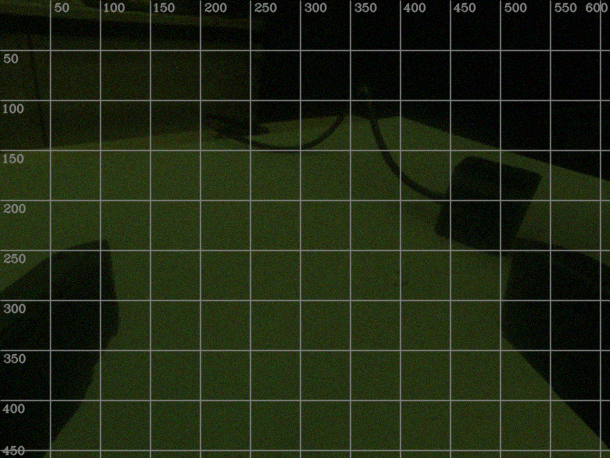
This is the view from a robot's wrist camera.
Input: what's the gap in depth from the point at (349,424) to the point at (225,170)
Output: Roughly 226 millimeters
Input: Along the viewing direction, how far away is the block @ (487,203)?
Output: Roughly 326 millimeters
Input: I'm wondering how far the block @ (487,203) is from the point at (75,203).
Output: Roughly 316 millimeters
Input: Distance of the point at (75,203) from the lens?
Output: Roughly 307 millimeters
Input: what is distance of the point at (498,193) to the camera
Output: Roughly 321 millimeters
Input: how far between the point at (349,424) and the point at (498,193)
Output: Roughly 217 millimeters
